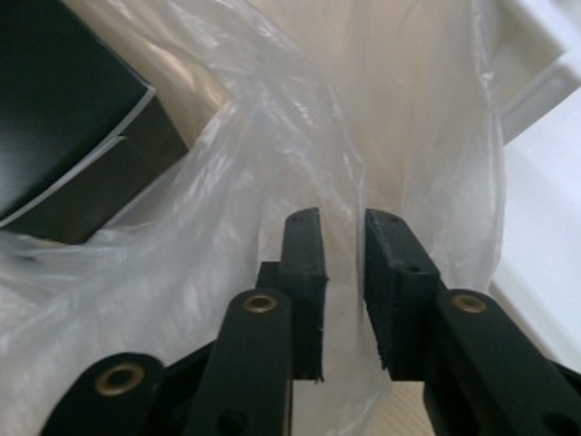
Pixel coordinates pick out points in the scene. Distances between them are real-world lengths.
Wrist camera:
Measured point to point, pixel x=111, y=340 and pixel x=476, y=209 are 12.6 centimeters apart.
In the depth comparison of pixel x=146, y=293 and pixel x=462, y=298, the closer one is pixel x=462, y=298.
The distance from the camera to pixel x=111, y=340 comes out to 12.0 centimeters.
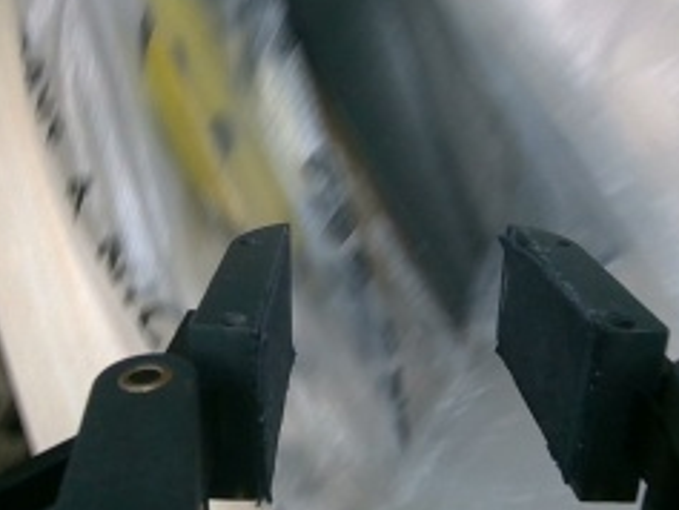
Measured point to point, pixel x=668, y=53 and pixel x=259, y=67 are 14.7 centimeters apart.
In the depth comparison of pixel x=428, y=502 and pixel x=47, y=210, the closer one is pixel x=428, y=502.
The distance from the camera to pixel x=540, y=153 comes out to 20.7 centimeters.
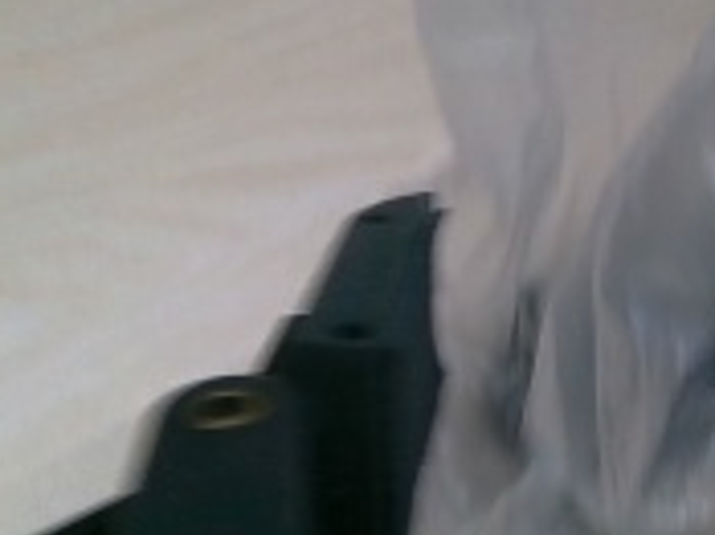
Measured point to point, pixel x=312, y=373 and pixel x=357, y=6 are 23.7 centimeters apart.
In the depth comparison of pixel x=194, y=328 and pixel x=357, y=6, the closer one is pixel x=194, y=328.
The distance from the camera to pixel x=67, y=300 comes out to 23.7 centimeters.
